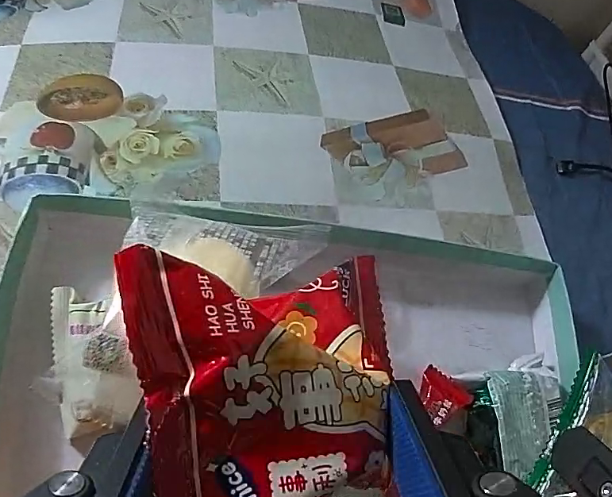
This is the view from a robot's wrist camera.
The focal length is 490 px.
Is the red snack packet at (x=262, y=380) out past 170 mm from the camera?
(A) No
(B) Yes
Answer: A
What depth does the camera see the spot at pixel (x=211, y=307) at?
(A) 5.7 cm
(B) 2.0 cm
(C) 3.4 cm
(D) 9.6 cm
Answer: D
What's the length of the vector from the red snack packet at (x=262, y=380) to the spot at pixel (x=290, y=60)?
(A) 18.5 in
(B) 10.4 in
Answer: B
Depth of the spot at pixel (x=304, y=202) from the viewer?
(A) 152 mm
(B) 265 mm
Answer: B
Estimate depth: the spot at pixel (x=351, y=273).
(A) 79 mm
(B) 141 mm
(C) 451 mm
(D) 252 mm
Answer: B
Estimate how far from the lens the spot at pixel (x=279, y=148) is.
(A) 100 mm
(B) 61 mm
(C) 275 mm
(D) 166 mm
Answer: C
